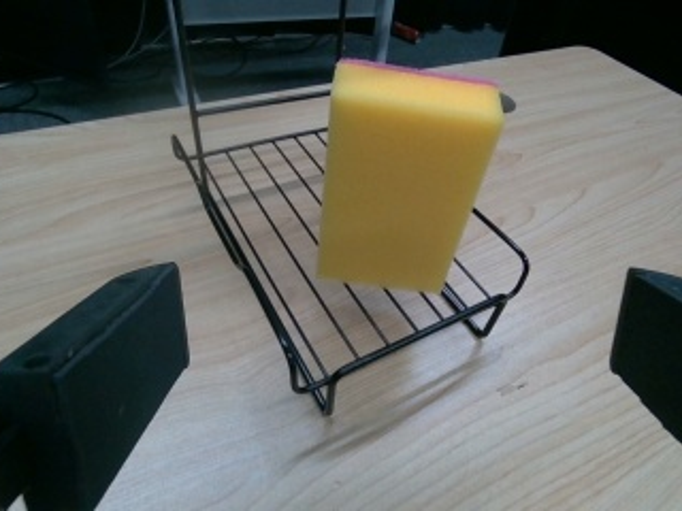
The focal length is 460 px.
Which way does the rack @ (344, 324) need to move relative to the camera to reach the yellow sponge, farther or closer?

closer

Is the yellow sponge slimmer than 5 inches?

yep

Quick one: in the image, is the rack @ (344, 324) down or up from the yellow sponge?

down

